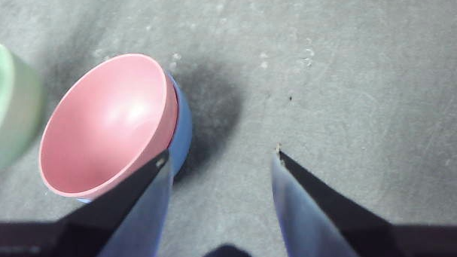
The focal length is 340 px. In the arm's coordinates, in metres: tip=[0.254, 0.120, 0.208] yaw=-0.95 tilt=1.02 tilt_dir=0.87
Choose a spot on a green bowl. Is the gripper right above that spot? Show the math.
Green bowl: pixel (10, 95)
Going straight down, the gripper lands at: (306, 248)
Gap right in the picture ~ -0.240 m
Gap up in the picture ~ 0.125 m
Picture right, in the arm's axes = (cos(yaw), sin(yaw)) = (cos(-0.95), sin(-0.95)) = (0.582, -0.813)
Picture up, in the arm's axes = (-sin(yaw), cos(yaw)) = (0.813, 0.582)
Move = gap right * picture right + gap up * picture up = -0.240 * (0.582, -0.813) + 0.125 * (0.813, 0.582) = (-0.038, 0.268) m
New position = tip + move = (0.254, 0.120) + (-0.038, 0.268) = (0.216, 0.388) m
Length of the move = sqrt((-0.038)**2 + 0.268**2) = 0.271 m
Lined up (within 0.02 m)? 0.271 >= 0.02, so no
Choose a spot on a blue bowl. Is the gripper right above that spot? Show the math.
Blue bowl: pixel (178, 149)
Going straight down, the gripper lands at: (306, 248)
Gap right in the picture ~ -0.095 m
Gap up in the picture ~ 0.078 m
Picture right, in the arm's axes = (cos(yaw), sin(yaw)) = (cos(-0.95), sin(-0.95)) = (0.582, -0.813)
Picture up, in the arm's axes = (-sin(yaw), cos(yaw)) = (0.813, 0.582)
Move = gap right * picture right + gap up * picture up = -0.095 * (0.582, -0.813) + 0.078 * (0.813, 0.582) = (0.008, 0.123) m
New position = tip + move = (0.254, 0.120) + (0.008, 0.123) = (0.262, 0.243) m
Length of the move = sqrt(0.008**2 + 0.123**2) = 0.123 m
Lined up (within 0.02 m)? 0.123 >= 0.02, so no
